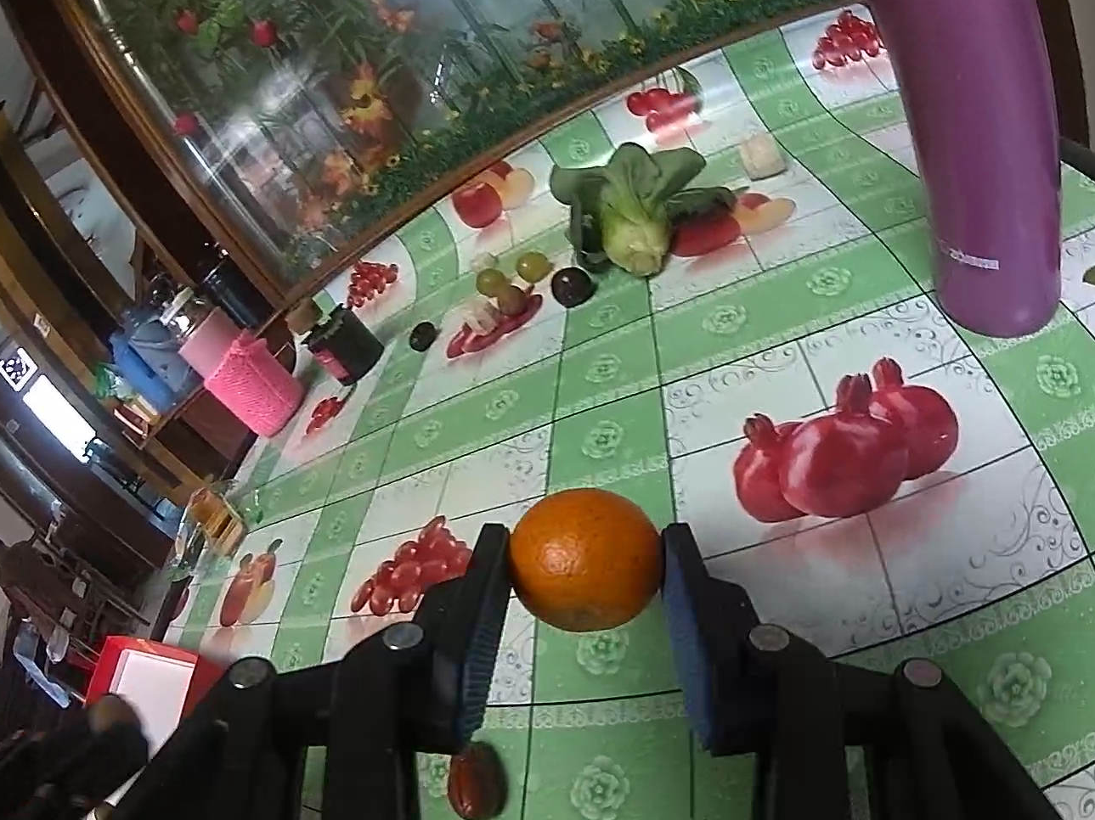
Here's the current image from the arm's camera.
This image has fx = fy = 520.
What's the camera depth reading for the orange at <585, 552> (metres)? 0.104 m
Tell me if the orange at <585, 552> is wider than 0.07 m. no
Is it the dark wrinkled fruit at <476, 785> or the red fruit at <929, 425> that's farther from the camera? the red fruit
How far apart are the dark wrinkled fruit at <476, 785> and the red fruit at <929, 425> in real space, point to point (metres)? 0.199 m
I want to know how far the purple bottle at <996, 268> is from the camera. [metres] 0.143 m
